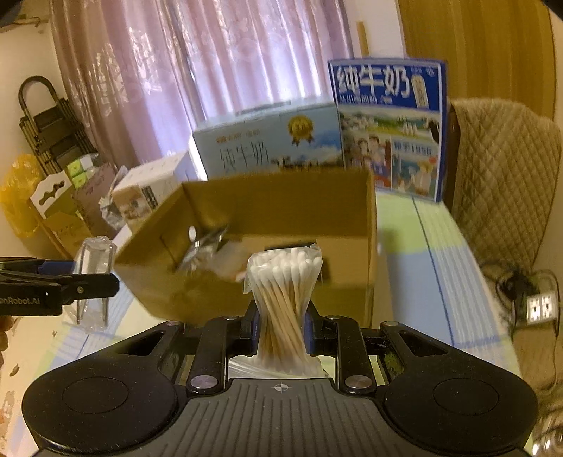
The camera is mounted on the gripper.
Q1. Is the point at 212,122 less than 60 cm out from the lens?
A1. Yes.

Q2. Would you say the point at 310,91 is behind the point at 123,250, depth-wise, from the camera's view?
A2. Yes.

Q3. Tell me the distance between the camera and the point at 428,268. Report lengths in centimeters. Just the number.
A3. 34.6

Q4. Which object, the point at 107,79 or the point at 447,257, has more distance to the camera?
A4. point at 107,79

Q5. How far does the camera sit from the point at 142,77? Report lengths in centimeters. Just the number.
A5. 114.2

